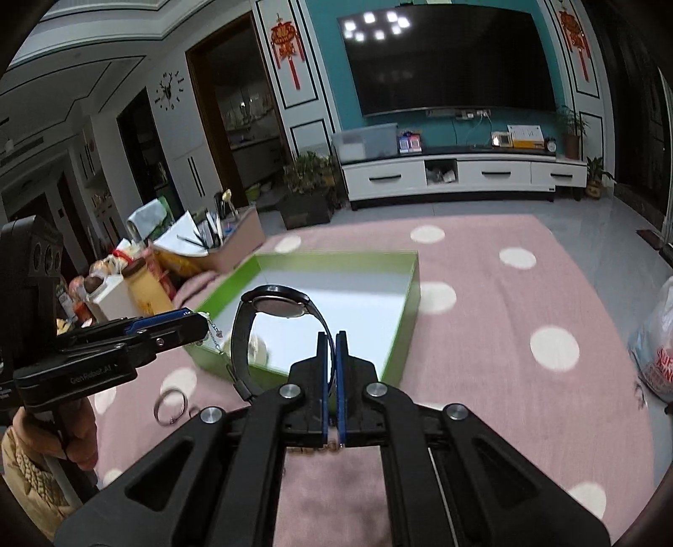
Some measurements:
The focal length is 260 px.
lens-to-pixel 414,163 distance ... 1.63 metres.
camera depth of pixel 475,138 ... 1.62 metres.
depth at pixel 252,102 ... 3.39 metres.
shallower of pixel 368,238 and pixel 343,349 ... Pixel 343,349.
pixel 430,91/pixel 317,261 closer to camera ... Pixel 317,261.
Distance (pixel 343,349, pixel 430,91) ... 2.10 metres.
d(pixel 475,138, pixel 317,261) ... 1.99 metres.
